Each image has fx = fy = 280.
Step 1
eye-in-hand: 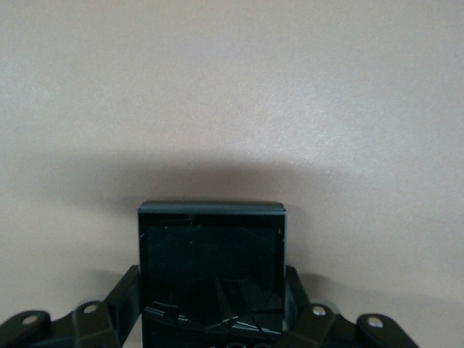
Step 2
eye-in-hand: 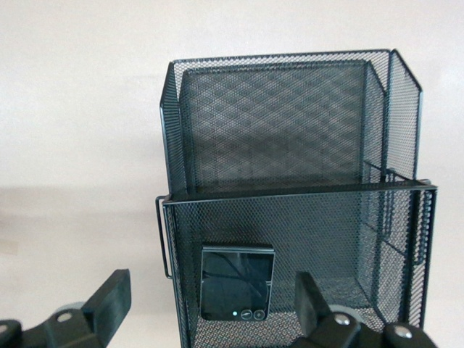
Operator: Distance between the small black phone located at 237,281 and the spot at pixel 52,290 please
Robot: 34.3 centimeters.
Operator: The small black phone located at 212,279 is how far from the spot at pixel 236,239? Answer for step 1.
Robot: 2.3 centimeters.
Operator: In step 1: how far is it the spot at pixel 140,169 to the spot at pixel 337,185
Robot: 10.6 centimeters.
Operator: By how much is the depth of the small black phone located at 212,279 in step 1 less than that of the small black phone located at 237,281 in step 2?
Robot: 14.2 centimeters.
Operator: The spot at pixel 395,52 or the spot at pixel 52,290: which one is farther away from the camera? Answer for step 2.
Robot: The spot at pixel 52,290.
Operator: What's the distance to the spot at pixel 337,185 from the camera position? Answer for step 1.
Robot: 14.6 centimeters.
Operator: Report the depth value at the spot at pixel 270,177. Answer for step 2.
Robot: 40.1 centimeters.
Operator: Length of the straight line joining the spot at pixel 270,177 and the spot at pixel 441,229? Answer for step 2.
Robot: 27.4 centimeters.
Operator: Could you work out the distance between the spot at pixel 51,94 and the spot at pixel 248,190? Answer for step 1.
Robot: 12.3 centimeters.
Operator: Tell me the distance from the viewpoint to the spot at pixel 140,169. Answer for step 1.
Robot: 15.4 centimeters.
